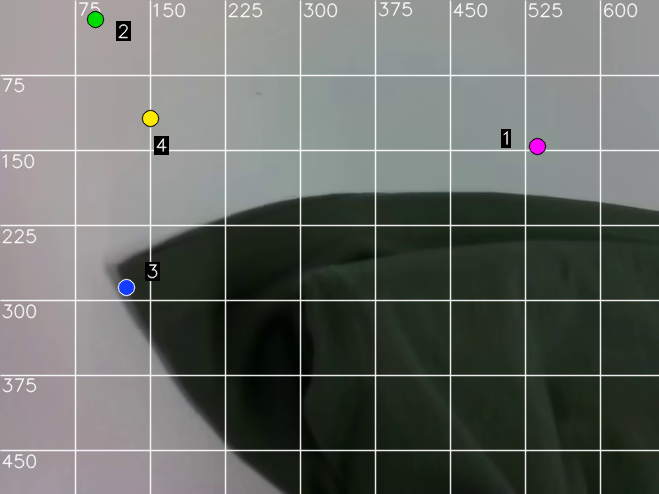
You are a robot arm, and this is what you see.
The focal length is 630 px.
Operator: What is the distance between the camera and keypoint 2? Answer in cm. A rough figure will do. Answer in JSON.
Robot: {"value_cm": 19}
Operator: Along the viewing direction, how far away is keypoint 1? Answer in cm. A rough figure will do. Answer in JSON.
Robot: {"value_cm": 31}
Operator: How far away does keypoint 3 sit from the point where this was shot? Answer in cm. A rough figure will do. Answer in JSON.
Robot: {"value_cm": 18}
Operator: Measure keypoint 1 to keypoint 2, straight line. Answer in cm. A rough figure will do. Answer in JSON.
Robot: {"value_cm": 21}
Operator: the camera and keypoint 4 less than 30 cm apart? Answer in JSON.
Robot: {"value": true}
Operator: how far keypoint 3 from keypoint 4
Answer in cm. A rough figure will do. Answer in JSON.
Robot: {"value_cm": 5}
